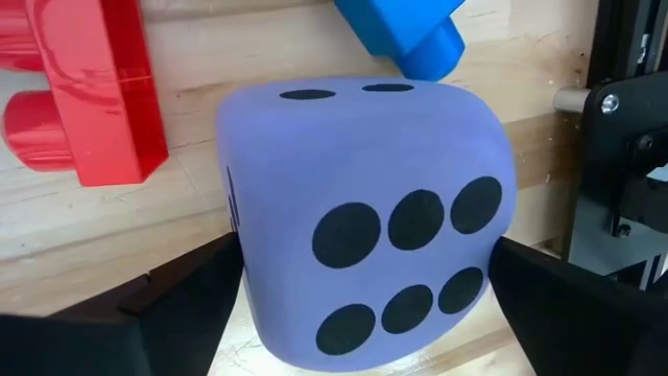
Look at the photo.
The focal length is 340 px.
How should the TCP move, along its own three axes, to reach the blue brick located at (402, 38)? The fingertips will meet the blue brick located at (402, 38) after a gripper-frame move of 14 millimeters to the right, 64 millimeters up and 36 millimeters forward.
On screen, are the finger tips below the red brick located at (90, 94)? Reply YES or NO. YES.
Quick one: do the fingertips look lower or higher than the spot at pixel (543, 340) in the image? The fingertips are higher in the image.
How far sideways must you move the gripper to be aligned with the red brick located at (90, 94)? With respect to the gripper tips, the lateral displacement of the red brick located at (90, 94) is 82 millimeters to the left.
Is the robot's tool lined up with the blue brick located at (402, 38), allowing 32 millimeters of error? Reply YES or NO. NO.
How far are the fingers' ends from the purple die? From the fingertips, the distance to the purple die comes to 26 millimeters.
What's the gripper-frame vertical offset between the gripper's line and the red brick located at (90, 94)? The TCP, moving up or down in the tool frame to center on the red brick located at (90, 94), needs to go 47 millimeters up.
